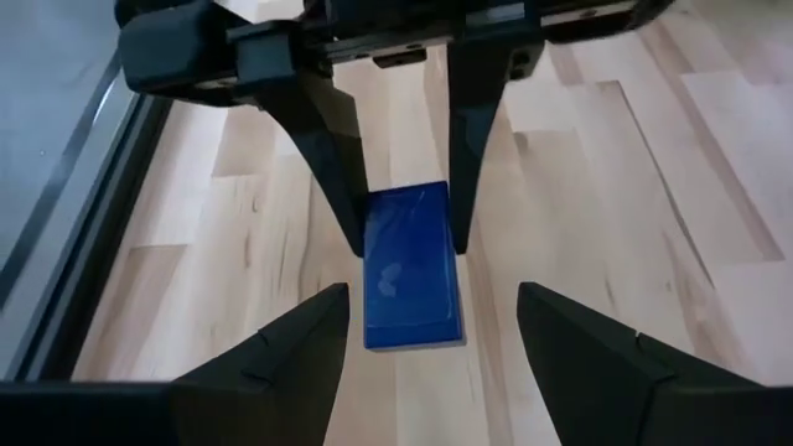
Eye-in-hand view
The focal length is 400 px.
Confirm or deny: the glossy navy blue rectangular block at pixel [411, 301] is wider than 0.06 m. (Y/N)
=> N
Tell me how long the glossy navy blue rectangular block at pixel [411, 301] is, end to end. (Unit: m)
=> 0.060 m end to end.
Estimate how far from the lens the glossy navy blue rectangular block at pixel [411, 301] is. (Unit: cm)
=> Somewhere near 14.0 cm.
